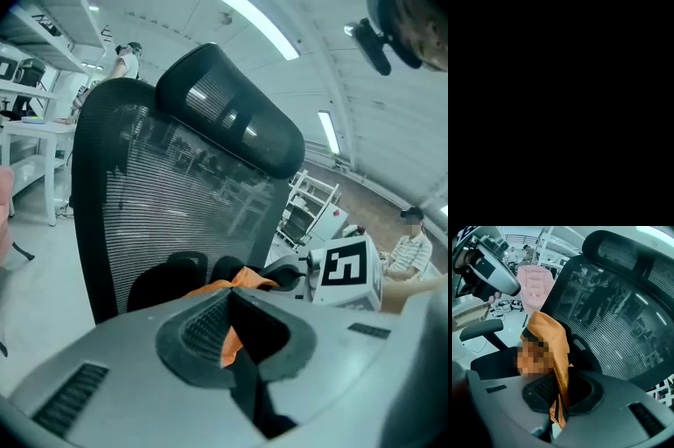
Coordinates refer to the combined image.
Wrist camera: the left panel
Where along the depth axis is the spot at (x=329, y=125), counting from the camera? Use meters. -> 1.548 meters
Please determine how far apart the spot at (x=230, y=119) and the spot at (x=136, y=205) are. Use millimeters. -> 234 millimeters
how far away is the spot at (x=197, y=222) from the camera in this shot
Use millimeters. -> 295 millimeters
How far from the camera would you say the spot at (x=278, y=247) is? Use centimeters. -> 284.3 centimeters
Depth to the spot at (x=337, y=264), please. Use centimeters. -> 13.1 centimeters
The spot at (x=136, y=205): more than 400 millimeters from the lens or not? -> No
